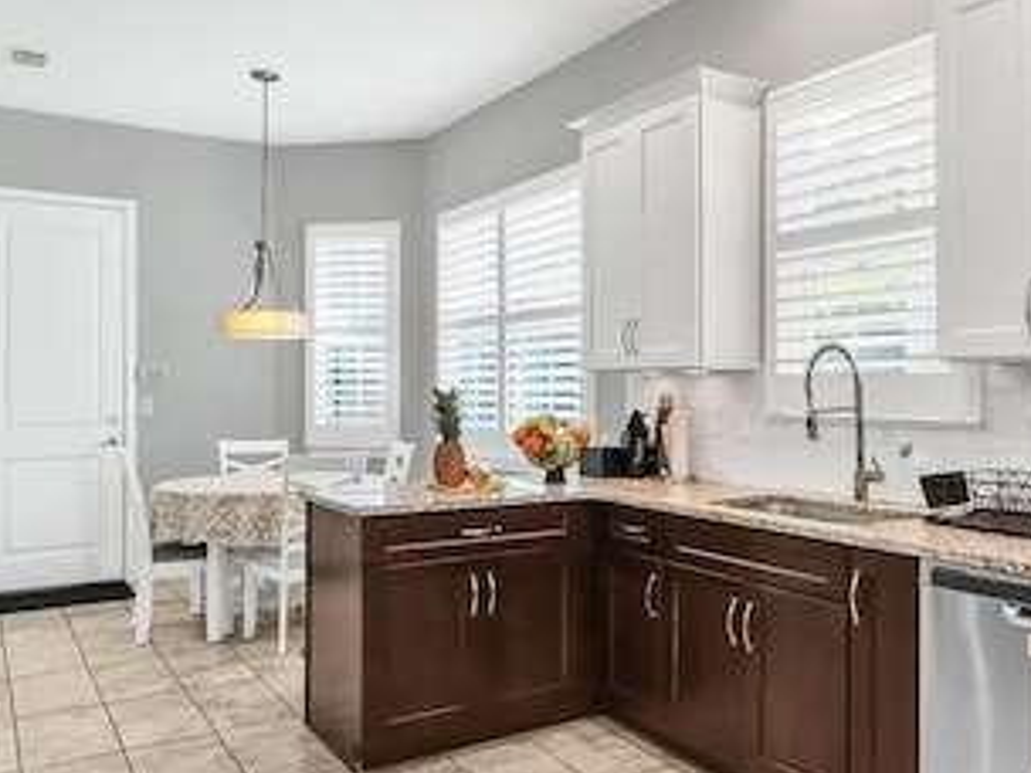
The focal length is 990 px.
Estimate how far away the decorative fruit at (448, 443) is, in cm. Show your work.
Endpoints: (444, 387), (452, 489)
Physical size ≈ 39.2 cm
Apparent size = √((452 - 444)² + (489 - 387)²) = 102 px
Depth = focal length · physical size / apparent size = 990 · 39.2 / 102 = 380.5 cm
